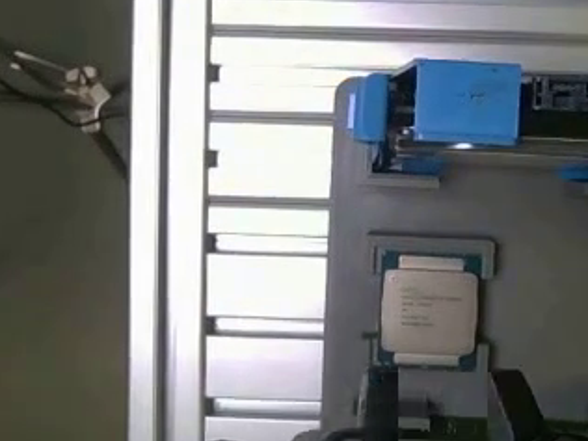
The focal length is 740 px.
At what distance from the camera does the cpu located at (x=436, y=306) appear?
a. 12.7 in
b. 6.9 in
a.
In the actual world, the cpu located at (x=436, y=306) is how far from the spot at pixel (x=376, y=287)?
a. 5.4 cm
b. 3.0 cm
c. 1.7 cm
b.
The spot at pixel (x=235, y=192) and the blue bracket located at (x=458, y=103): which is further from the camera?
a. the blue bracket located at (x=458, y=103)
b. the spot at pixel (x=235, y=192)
b.
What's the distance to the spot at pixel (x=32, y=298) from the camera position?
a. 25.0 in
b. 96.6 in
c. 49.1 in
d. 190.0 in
c.
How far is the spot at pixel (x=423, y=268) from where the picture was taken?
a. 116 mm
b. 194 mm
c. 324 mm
c.
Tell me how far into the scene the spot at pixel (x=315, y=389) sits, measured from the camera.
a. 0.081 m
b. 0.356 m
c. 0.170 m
b.
